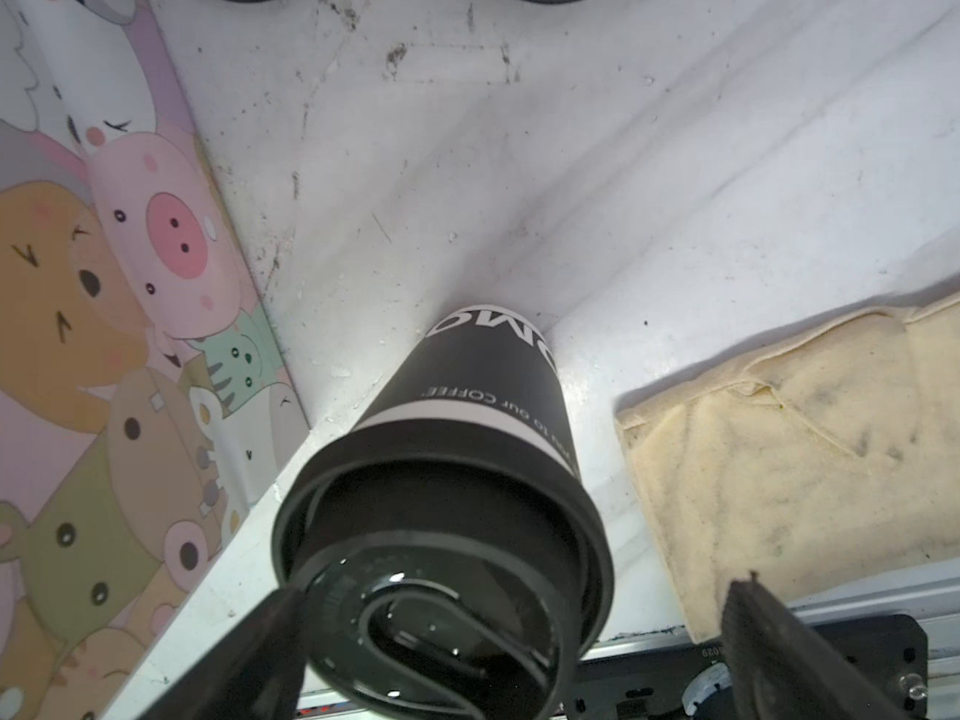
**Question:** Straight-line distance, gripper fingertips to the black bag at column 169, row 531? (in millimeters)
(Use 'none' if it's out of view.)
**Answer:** none

**Question:** Find the coffee cup. Give the pixel, then the depth in millimeters. (Use 'none' if it's out of view.)
**Answer:** column 485, row 390, 126 mm

